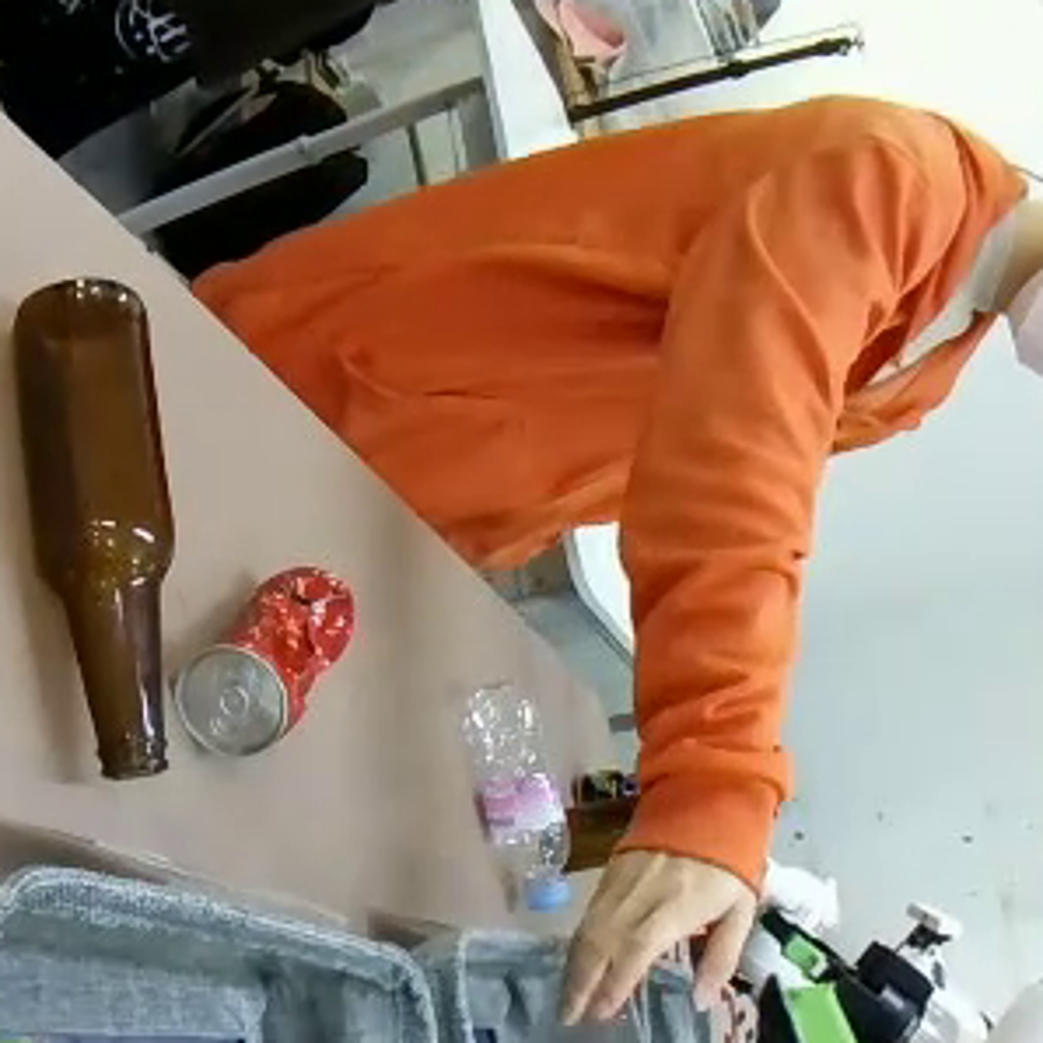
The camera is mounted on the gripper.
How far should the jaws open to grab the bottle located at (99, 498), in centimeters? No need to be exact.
Approx. 5 centimeters
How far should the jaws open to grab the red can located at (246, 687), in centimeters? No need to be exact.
Approx. 5 centimeters
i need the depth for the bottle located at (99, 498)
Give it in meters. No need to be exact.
Approx. 0.46 meters
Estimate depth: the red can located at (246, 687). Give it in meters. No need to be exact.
Approx. 0.54 meters
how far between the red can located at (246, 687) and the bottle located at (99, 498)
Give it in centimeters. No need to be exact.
Approx. 11 centimeters
